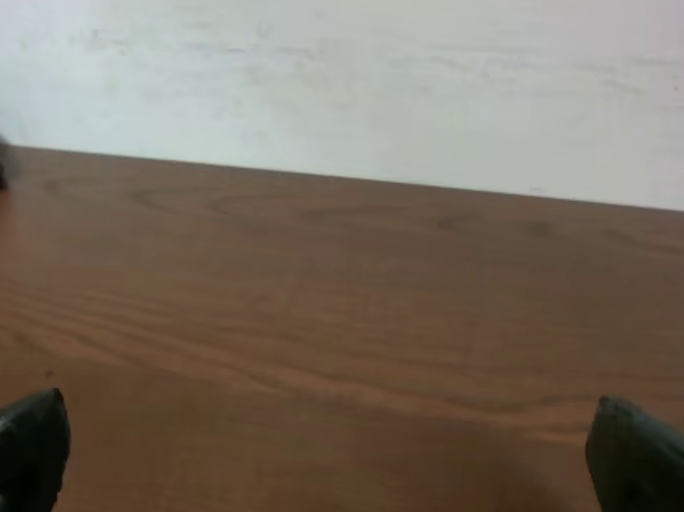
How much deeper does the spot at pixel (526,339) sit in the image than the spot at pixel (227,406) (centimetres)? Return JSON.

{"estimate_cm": 6.3}

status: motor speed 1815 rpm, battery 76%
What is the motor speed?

The motor speed is 1815 rpm.

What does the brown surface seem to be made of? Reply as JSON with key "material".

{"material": "wood or wood-look laminate"}

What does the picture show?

A bare brown surface with a wavy grain pattern meets a pale, faintly marked surface behind it, with dark gripper tips at the lower corners.

